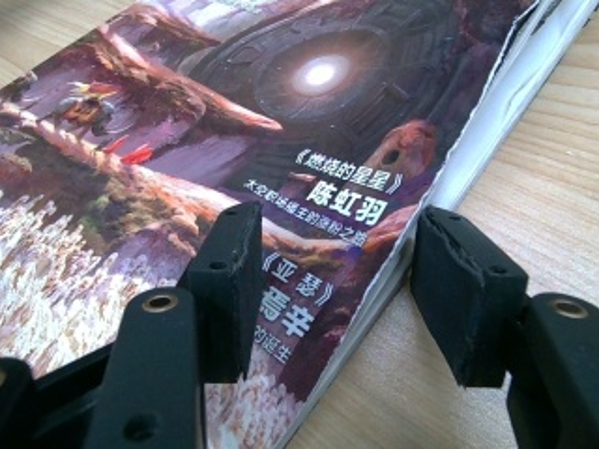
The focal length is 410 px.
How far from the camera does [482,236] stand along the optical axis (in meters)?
0.081

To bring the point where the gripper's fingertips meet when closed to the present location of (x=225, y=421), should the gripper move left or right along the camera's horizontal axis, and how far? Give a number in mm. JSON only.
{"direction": "left", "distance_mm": 25}

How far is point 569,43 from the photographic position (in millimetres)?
149

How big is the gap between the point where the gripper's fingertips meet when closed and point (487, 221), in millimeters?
45

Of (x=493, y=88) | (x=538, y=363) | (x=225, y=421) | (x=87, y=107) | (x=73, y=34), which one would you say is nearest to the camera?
(x=538, y=363)

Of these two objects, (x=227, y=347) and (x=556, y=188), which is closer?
(x=227, y=347)

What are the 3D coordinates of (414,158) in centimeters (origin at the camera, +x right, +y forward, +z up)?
(2.9, 10.3, 1.7)

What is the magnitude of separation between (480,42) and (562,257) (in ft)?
0.225

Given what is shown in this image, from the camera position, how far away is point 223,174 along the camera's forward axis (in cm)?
12.0

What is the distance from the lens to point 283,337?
0.088m

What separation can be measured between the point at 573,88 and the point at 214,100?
0.419ft

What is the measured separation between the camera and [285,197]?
108mm

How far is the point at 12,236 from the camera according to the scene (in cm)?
11.9

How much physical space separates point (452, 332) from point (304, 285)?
1.29 inches

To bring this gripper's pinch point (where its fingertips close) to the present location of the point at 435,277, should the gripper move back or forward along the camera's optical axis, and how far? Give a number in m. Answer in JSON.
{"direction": "back", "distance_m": 0.028}

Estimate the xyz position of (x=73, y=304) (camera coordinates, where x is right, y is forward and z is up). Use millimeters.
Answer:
(-56, 101, -20)

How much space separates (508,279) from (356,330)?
35 mm

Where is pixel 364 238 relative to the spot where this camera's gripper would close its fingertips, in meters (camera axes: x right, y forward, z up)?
(0.005, -0.017, 0.003)

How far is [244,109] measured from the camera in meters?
0.141

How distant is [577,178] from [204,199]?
0.111 metres

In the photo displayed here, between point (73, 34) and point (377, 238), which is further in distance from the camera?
point (73, 34)

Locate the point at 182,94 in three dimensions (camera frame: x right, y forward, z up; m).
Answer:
(-0.045, 0.156, 0.050)

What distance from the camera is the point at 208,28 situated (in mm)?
178

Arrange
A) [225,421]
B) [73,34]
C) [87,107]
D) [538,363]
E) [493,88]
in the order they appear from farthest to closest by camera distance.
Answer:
[73,34] > [87,107] > [493,88] > [225,421] > [538,363]

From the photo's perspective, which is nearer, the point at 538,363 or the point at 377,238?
the point at 538,363

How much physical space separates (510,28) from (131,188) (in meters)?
0.125

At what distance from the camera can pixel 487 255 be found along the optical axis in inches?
2.87
